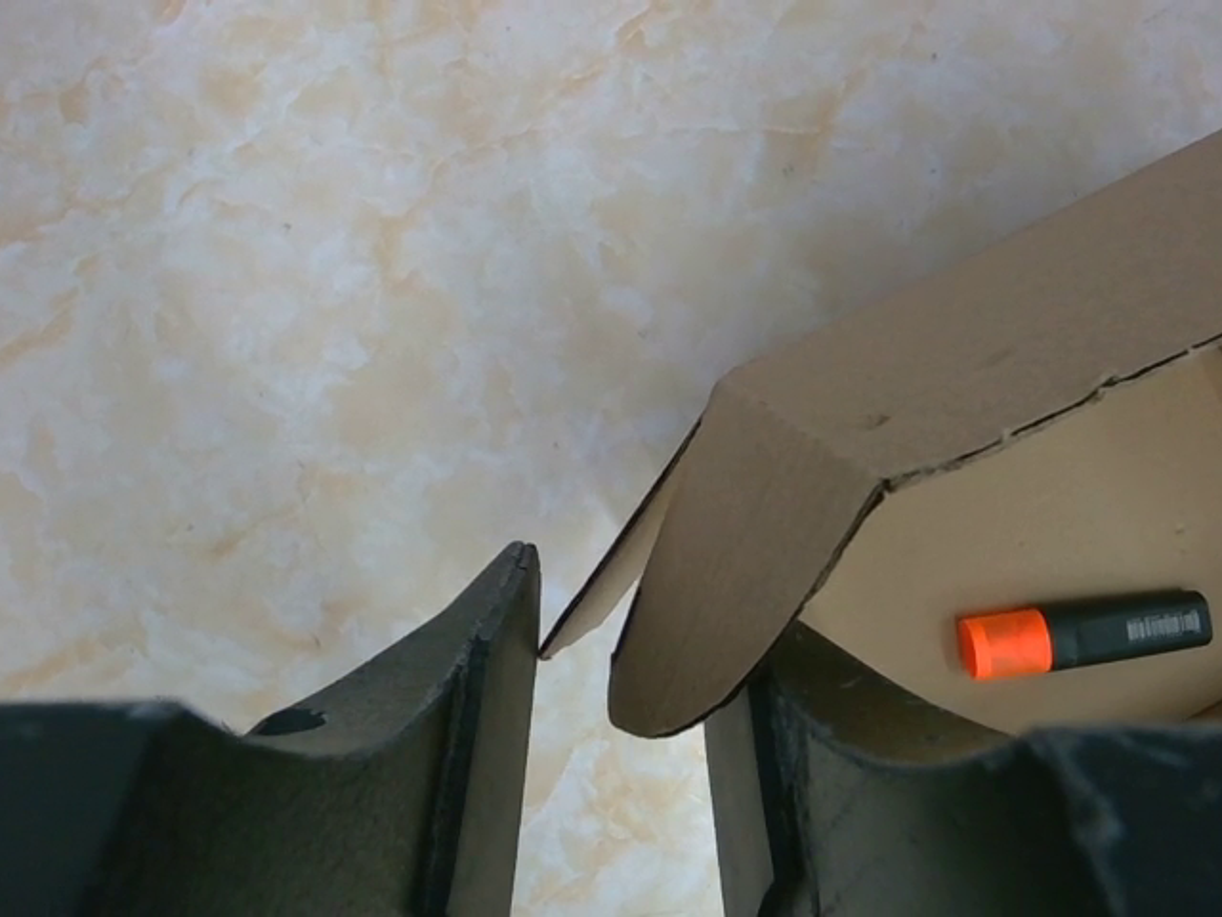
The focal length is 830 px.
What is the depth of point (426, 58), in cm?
38.1
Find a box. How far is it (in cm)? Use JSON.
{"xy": [1045, 453], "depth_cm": 36.7}
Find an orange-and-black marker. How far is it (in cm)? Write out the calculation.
Location: (1060, 635)
Edges: (961, 651), (1207, 613)
Size in the image = √((1207 − 961)² + (651 − 613)²) = 249 px
True size ≈ 10.7 cm
Distance from the camera = focal length × true size / size in the image = 830 × 10.7 / 249 = 35.7 cm
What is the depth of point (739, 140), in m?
0.38
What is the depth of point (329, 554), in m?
0.37
